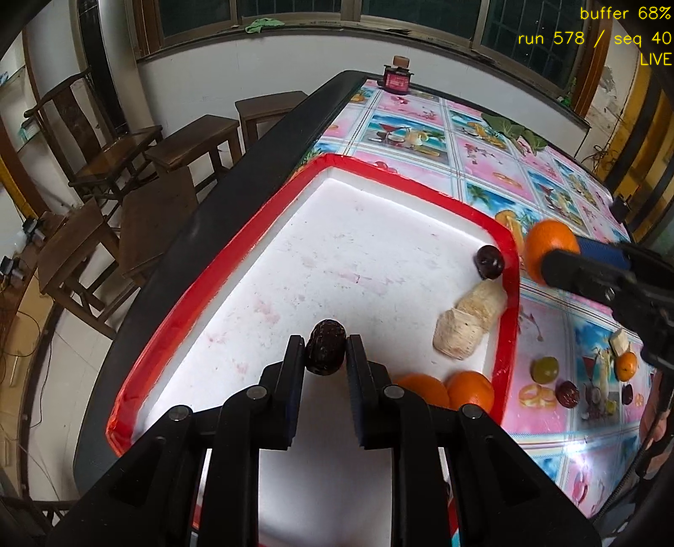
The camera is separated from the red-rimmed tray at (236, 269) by 17.9 cm.
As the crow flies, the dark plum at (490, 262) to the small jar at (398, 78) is 46.4 cm.
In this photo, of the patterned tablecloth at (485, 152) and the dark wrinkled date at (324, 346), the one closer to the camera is the dark wrinkled date.
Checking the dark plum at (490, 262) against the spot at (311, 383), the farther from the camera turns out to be the dark plum at (490, 262).
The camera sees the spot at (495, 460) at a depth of 4.6 cm.
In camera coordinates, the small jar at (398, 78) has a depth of 41.3 cm.
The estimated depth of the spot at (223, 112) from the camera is 129.9 cm.
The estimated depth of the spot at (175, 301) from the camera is 17.7 cm.
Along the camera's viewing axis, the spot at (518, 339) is 17.2 cm out.
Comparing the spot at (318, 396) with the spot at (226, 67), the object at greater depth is the spot at (226, 67).
